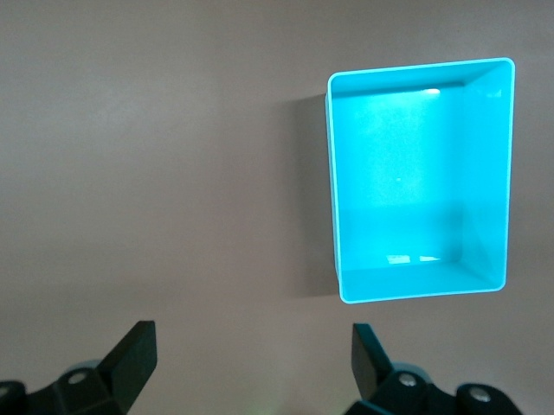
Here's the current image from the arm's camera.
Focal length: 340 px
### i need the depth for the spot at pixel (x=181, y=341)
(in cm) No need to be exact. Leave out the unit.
61

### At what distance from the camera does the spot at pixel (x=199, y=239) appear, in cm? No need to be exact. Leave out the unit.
57

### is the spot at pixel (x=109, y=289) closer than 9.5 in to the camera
no

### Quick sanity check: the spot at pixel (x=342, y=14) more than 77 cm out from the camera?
no

